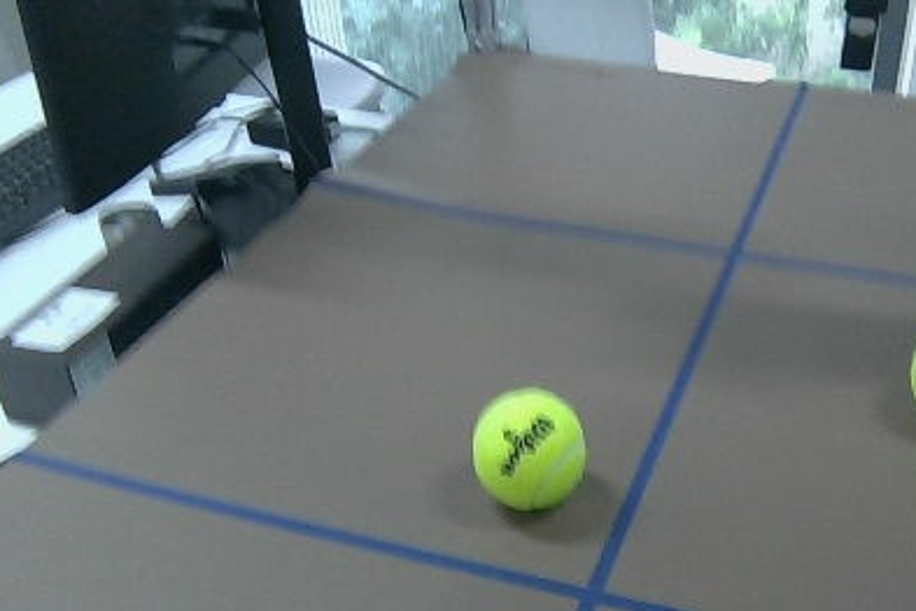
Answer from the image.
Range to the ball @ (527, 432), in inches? about 24.8 inches
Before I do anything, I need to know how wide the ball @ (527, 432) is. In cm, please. about 6.7 centimetres
